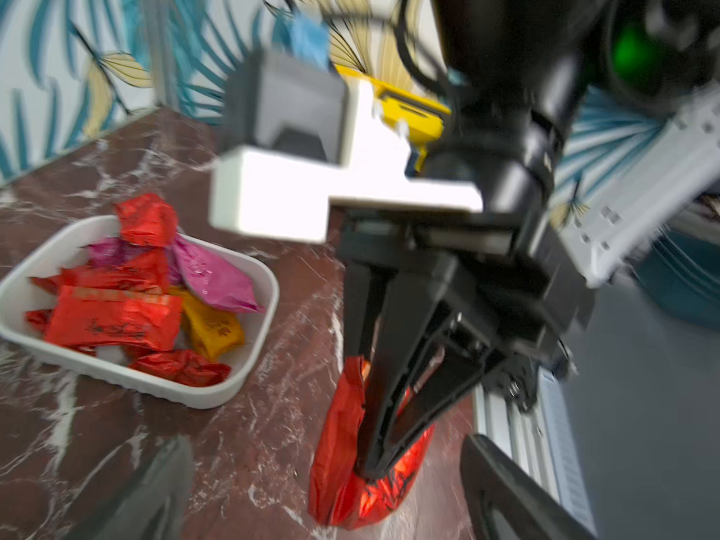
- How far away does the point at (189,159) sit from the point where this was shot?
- 22.4 inches
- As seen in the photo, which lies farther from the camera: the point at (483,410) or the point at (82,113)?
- the point at (82,113)
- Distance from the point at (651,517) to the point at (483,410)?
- 7.7 inches
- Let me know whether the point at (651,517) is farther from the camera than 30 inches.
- no
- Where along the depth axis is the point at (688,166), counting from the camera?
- 13.0 inches
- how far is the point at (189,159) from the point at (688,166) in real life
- 26.5 inches
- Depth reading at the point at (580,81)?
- 5.9 inches
